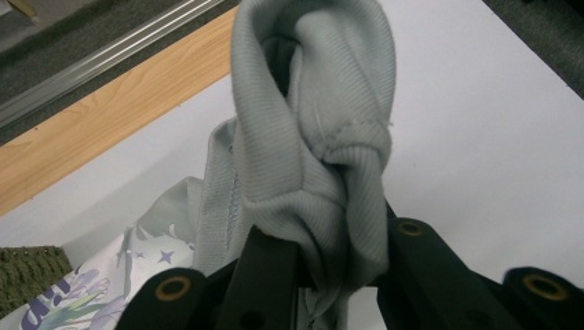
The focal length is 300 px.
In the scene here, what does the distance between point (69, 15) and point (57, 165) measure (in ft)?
3.723

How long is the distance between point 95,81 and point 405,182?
3.868 ft

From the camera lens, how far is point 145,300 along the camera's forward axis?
5.6 centimetres

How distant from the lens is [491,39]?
0.381m

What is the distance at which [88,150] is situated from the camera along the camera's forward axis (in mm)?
374

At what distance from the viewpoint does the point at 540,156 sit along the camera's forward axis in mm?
340

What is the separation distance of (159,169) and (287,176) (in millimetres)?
320

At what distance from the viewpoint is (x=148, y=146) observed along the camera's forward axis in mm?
357

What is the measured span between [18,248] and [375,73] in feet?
1.195

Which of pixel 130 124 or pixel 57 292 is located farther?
pixel 130 124

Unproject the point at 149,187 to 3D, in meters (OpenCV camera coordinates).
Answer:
(-0.164, 0.027, 0.345)

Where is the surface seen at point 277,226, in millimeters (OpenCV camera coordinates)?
(-3, 15, 72)

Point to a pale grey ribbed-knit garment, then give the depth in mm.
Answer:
(324,138), 70 mm

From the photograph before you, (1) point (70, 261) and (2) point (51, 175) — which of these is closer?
(1) point (70, 261)

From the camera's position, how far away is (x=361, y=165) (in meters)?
0.067

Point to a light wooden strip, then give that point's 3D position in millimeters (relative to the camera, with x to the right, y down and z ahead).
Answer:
(83, 138), at (-266, -34, 380)

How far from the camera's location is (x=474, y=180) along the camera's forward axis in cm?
33.4

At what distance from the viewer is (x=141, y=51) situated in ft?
3.641

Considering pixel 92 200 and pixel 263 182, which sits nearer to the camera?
pixel 263 182
